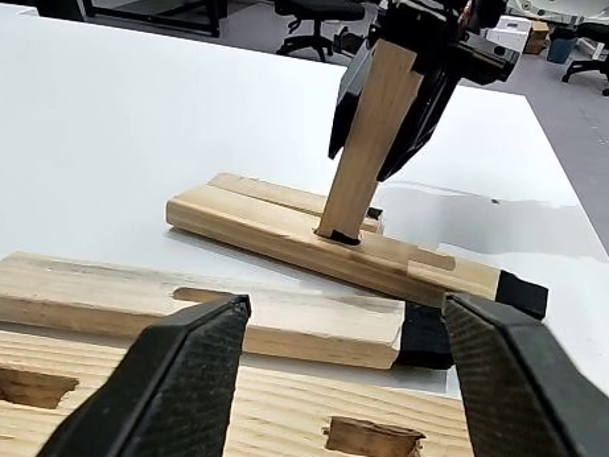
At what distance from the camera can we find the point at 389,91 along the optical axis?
20.5 cm

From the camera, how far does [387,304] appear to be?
21.1cm

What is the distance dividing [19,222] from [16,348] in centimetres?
14.2

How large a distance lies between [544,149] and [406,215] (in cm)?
24.0

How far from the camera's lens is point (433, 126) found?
234 millimetres

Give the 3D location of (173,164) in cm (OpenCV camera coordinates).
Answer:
(-10.9, -5.3, 35.8)

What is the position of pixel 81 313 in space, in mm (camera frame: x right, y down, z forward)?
(-107, 42, 198)

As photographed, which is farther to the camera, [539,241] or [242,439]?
[539,241]

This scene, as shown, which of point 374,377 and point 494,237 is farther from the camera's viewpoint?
point 494,237

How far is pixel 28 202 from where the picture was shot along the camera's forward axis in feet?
0.987

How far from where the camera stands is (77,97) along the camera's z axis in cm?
45.0

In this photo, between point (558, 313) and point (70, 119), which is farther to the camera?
point (70, 119)

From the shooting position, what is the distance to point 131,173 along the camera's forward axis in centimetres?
34.1

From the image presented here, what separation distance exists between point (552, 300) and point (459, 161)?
7.61 inches

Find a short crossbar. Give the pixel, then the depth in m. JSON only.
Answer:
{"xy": [373, 134], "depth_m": 0.217}

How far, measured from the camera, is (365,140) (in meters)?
0.220

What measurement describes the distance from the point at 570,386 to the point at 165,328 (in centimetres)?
6.8

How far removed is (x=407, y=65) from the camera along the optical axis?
0.649 feet
